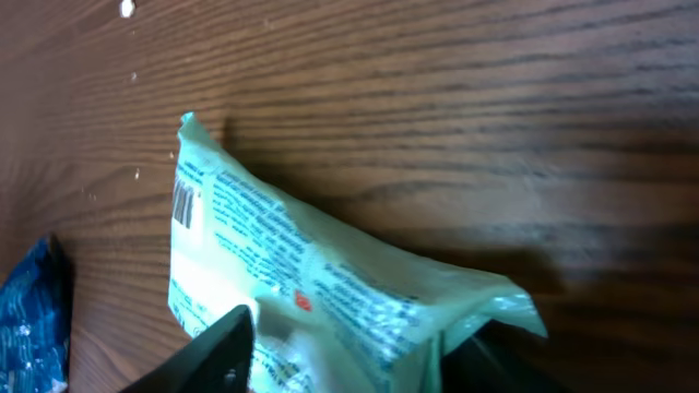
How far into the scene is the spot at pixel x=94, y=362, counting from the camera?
Estimated at 24.6 centimetres.
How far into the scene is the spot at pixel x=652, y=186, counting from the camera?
Estimated at 7.2 centimetres.
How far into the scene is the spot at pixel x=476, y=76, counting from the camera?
Estimated at 9.0 centimetres.
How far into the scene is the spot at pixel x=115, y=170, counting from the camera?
Estimated at 20.7 centimetres.
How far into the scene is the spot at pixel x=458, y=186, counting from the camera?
Estimated at 9.5 centimetres.
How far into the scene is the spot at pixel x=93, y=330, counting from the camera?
Estimated at 24.3 centimetres.
